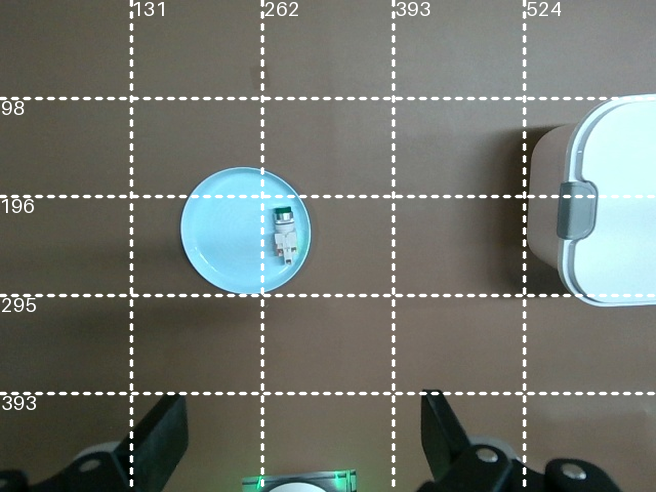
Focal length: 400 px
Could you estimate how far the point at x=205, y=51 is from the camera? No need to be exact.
53 cm from the camera.
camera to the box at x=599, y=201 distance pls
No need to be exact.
44 cm, roughly.
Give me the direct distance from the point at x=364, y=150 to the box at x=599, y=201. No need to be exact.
29 cm or so.
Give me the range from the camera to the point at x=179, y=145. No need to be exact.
I'd estimate 55 cm.
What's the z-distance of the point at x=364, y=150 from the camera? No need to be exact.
Roughly 57 cm from the viewpoint.
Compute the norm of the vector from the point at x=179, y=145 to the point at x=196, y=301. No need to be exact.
Straight line: 23 cm.
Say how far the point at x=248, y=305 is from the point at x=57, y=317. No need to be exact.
Close to 29 cm.
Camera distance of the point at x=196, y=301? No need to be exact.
Roughly 61 cm from the viewpoint.
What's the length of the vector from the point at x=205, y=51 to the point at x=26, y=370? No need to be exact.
Estimated: 56 cm.
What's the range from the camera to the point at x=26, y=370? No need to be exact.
It's about 62 cm away.
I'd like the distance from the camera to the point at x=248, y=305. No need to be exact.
Depth: 61 cm.
